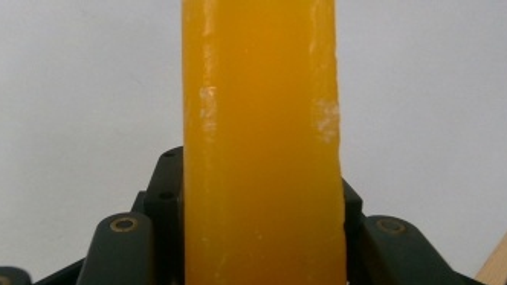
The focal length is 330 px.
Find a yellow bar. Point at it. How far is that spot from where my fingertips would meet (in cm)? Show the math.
Where the fingertips would meet: pixel (231, 168), depth ≈ 10.8 cm
Yellow bar: pixel (263, 188), depth ≈ 7.1 cm
Ahead = object depth − fingertip depth = 7.1 − 10.8 = -3.7 cm
Right of the fingertips ≈ 0.5 cm
Down from the fingertips ≈ 0.6 cm
Total distance = √(ahead² + right² + down²) = √((-3.7)² + 0.5² + 0.6²) = 3.8 cm
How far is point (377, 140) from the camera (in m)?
0.183
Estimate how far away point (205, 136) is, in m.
0.072
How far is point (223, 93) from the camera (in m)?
0.071
